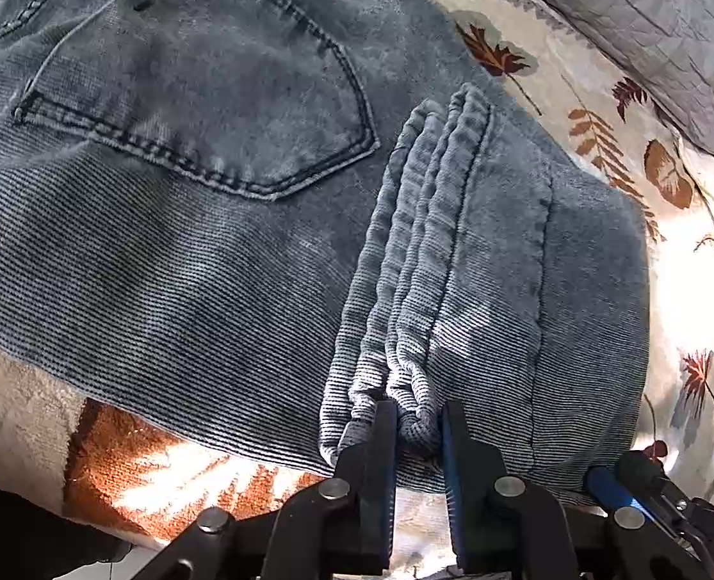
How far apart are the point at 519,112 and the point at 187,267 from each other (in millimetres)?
192

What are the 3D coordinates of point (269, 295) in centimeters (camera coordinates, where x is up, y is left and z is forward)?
(-0.1, 2.7, 11.8)

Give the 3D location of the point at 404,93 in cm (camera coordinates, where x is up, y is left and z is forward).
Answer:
(9.5, -2.0, 17.2)

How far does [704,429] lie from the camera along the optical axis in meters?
0.257

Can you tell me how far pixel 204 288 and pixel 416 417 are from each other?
0.075 metres

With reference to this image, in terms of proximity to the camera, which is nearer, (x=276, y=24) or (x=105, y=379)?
(x=105, y=379)

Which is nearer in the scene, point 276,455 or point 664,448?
point 276,455

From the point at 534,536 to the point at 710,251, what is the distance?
536 millimetres

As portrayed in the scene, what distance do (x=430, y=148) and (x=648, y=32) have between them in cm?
43.9

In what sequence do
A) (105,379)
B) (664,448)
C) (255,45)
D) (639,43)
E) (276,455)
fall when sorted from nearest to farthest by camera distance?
(105,379)
(276,455)
(255,45)
(664,448)
(639,43)

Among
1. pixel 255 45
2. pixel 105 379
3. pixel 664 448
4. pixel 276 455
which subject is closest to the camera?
pixel 105 379

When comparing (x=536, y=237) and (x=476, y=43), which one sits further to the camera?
(x=476, y=43)

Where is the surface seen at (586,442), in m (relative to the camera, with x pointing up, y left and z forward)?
(-0.072, -0.108, 0.154)

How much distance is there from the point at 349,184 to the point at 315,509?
11.4cm

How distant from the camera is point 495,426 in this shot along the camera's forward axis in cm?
13.3

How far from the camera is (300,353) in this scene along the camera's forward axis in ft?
0.393

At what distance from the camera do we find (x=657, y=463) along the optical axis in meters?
0.207

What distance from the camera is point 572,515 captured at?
0.063 meters

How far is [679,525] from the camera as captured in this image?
0.107m

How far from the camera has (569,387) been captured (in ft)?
0.515

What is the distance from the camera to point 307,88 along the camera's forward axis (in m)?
0.144

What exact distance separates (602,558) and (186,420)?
104 millimetres

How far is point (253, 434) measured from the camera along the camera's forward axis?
0.345ft
